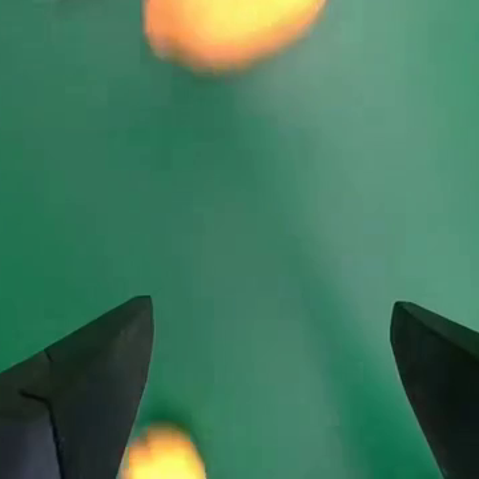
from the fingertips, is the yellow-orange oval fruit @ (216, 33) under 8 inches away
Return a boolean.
True
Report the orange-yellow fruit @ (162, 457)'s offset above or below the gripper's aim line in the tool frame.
Down: 6.1 inches
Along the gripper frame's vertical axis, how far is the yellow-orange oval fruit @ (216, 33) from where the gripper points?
Up: 2.8 inches
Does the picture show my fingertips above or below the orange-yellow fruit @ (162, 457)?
Above
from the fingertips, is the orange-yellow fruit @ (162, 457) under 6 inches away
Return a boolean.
False
